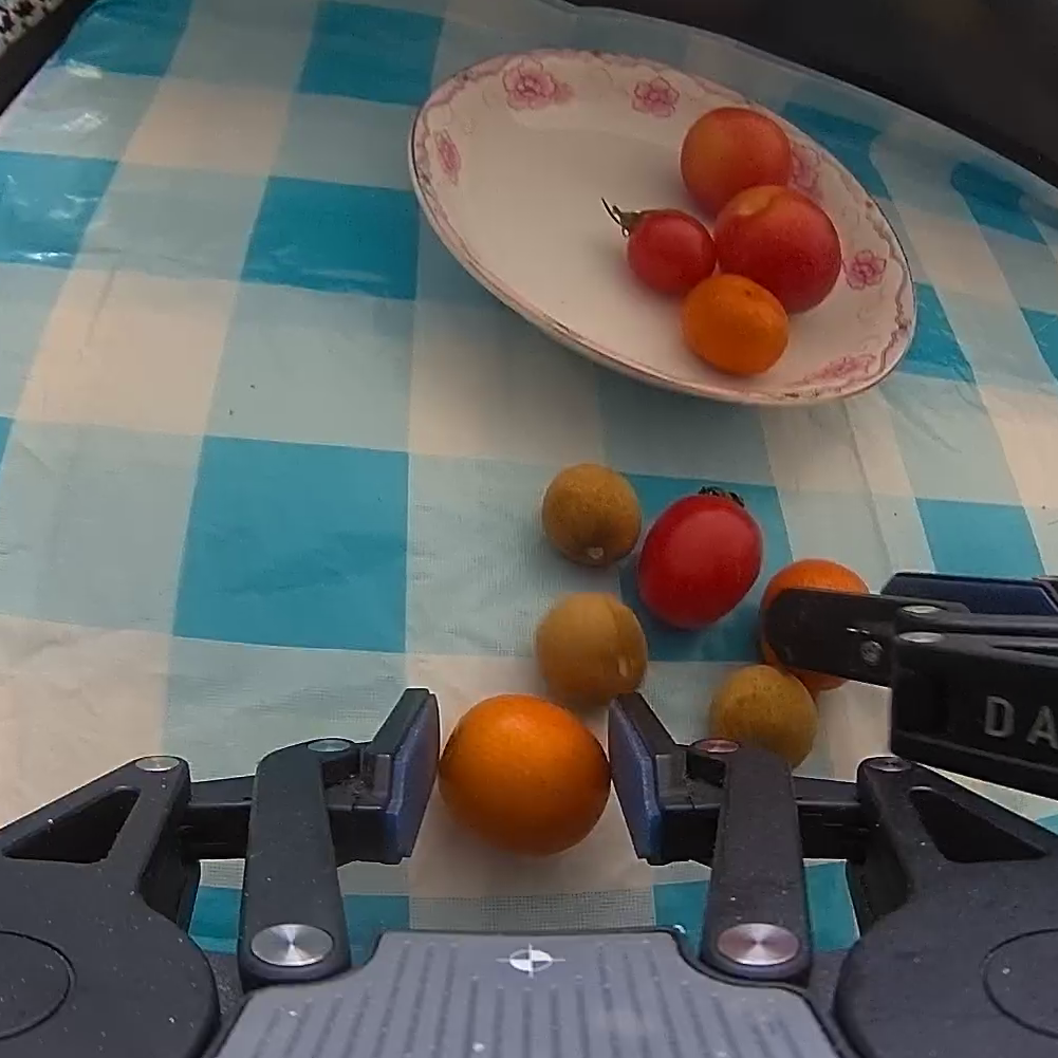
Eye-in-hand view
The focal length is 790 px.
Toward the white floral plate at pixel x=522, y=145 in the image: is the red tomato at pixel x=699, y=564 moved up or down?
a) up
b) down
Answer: a
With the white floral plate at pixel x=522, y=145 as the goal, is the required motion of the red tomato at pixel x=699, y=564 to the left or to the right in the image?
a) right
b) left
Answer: b
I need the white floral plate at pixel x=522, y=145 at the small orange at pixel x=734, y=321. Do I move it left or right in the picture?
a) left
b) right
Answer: b
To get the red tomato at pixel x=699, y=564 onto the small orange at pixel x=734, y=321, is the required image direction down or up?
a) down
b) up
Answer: b
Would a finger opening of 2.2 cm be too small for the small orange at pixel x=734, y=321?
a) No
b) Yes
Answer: b
